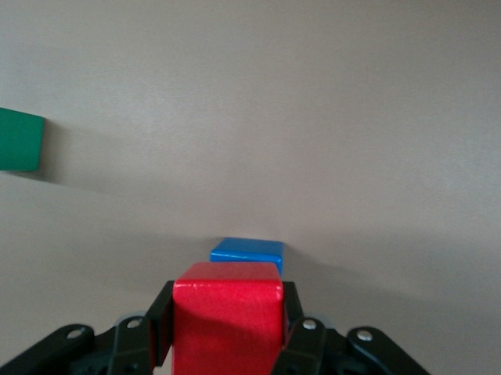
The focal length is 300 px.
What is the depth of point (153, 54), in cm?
25.7
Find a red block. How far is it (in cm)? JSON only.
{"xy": [228, 302], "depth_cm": 13.9}
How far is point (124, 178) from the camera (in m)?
0.265
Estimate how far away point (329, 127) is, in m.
0.243
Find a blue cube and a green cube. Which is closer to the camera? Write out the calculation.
Blue cube: at (232, 249), depth ≈ 21.3 cm
Green cube: at (21, 129), depth ≈ 25.1 cm
Depths: 21.3 < 25.1
Closer to the camera: blue cube
